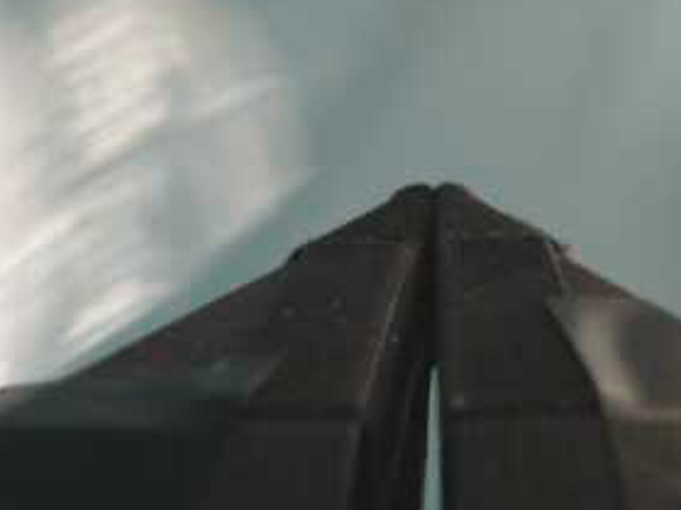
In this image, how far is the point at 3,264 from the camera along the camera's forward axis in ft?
1.23

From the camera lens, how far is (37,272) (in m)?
0.38

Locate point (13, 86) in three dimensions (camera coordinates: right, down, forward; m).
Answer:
(-0.081, -0.042, 0.391)

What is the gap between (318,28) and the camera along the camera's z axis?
1.540 ft

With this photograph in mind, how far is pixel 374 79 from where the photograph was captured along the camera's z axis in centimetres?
48.1

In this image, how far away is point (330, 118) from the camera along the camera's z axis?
466 millimetres

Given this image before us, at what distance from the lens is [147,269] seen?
1.331 feet

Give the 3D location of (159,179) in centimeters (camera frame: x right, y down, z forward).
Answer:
(-4.8, -2.0, 41.6)

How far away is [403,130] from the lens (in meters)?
0.48

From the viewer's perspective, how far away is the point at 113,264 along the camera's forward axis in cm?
39.8

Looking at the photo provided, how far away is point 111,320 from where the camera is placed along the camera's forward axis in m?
0.39

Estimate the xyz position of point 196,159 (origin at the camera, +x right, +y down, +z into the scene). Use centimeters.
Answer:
(-3.9, -2.6, 42.7)
